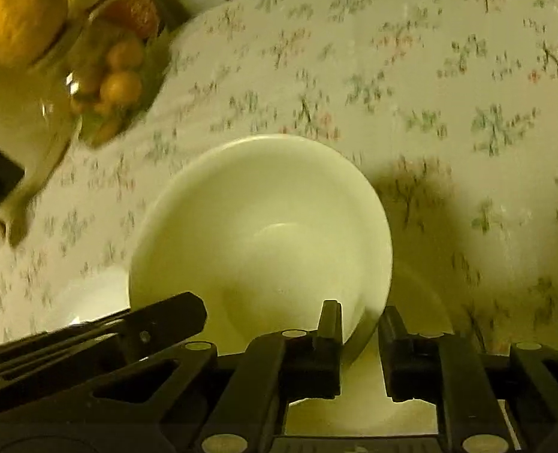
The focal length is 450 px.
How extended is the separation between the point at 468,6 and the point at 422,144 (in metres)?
0.163

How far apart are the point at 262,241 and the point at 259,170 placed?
33 millimetres

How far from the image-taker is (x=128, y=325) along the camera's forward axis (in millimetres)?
144

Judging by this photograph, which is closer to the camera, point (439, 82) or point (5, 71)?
point (439, 82)

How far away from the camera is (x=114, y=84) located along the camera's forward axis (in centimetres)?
43.6

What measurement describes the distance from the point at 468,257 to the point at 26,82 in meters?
0.505

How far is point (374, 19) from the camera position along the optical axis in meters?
0.381

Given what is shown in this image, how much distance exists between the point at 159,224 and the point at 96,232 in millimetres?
263

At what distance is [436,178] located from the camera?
0.282 metres

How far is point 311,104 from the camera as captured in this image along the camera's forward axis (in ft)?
1.187

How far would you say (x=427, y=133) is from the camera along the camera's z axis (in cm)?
30.1

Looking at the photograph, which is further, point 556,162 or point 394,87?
point 394,87

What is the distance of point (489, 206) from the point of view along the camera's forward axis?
0.258m

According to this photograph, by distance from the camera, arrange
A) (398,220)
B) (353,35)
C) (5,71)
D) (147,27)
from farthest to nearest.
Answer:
(147,27) > (5,71) > (353,35) > (398,220)

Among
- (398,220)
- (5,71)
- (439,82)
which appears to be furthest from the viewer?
(5,71)

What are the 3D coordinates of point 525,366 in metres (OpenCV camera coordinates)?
(0.046, 0.027, 0.072)

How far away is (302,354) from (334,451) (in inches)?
1.68

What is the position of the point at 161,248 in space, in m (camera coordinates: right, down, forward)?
(-0.050, 0.010, 0.186)

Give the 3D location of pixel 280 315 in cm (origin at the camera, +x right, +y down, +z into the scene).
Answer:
(0.0, 3.8, 18.7)

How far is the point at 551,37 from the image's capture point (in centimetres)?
28.2

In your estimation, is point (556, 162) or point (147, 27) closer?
point (556, 162)

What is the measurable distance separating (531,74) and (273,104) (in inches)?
8.55

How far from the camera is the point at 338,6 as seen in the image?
41.1 cm
